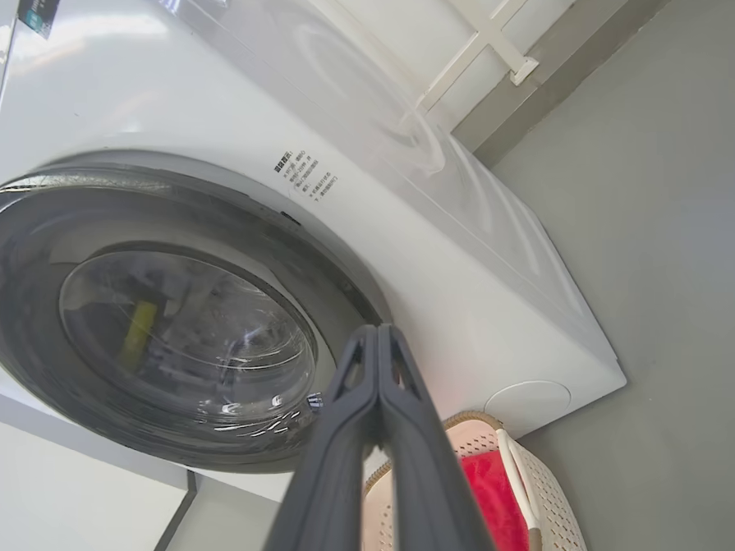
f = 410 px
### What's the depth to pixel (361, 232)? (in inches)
Approximately 13.7 inches.

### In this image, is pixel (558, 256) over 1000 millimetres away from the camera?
No.

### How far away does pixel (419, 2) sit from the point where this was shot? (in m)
Estimated at 0.863 metres.

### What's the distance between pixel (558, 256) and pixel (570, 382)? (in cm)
I get 23.6 centimetres.

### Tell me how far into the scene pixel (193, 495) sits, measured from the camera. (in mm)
The depth is 1481 millimetres.

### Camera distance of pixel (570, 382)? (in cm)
45.6 centimetres from the camera.

